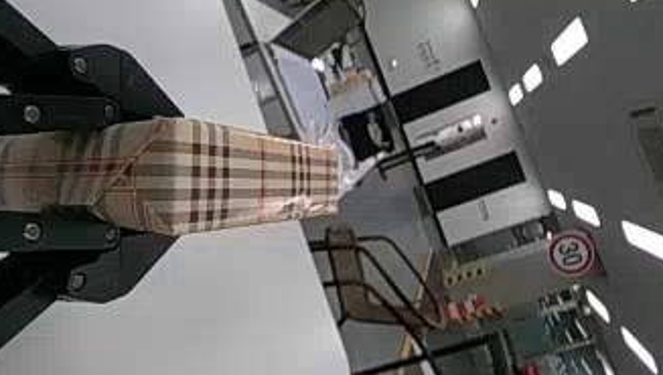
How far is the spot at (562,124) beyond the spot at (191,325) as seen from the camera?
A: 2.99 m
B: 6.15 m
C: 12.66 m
B

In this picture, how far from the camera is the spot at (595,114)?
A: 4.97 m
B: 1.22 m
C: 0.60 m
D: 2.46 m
A

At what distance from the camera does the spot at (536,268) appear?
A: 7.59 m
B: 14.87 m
A

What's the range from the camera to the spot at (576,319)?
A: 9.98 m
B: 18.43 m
A

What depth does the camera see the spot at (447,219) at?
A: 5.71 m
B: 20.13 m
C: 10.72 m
C

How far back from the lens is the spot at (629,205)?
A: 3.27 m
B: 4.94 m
B

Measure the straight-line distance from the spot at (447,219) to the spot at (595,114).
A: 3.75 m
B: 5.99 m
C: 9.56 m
B

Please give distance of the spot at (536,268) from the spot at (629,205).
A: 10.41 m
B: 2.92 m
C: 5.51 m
B

